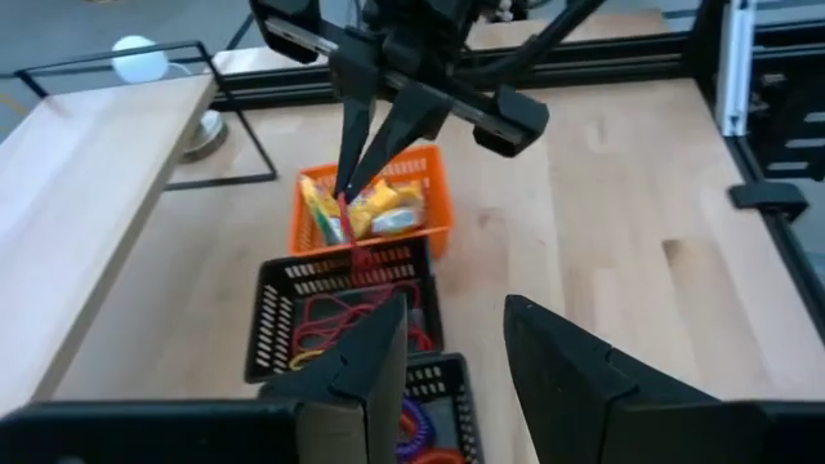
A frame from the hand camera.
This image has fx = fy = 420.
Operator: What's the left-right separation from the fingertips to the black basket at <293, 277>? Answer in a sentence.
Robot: The TCP must translate sideways to align with the black basket at <293, 277>, by 12.6cm left.
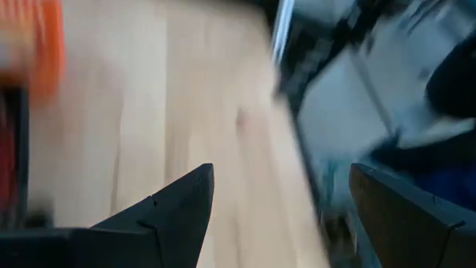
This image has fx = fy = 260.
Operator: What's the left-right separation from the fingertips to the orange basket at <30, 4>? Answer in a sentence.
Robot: The TCP must translate sideways to align with the orange basket at <30, 4>, by 24.6cm left.
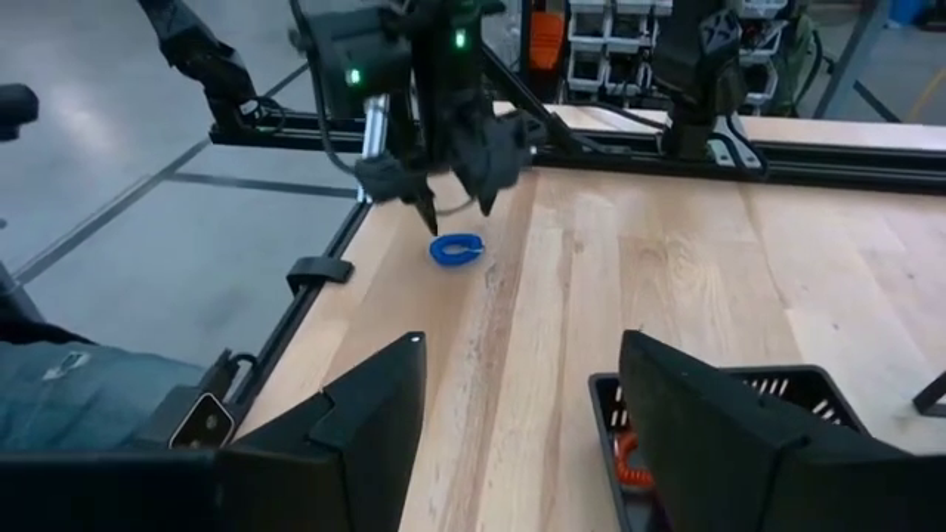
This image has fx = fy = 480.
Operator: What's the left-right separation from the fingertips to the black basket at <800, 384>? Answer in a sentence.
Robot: The TCP must translate sideways to align with the black basket at <800, 384>, by 20.3cm right.
